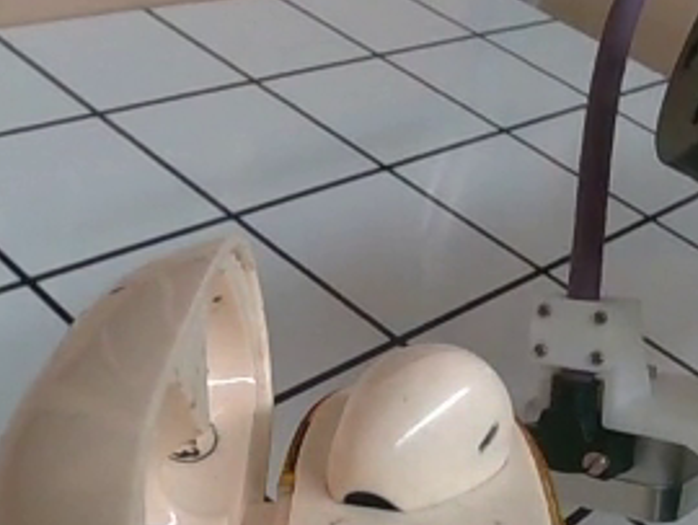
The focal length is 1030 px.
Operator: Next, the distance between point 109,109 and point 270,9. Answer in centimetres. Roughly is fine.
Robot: Approx. 19 cm
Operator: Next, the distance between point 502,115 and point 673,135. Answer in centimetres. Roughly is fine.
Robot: Approx. 43 cm
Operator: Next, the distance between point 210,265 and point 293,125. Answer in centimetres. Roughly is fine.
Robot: Approx. 46 cm
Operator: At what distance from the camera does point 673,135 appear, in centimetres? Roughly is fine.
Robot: Approx. 18 cm
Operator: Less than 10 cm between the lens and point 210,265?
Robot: Yes
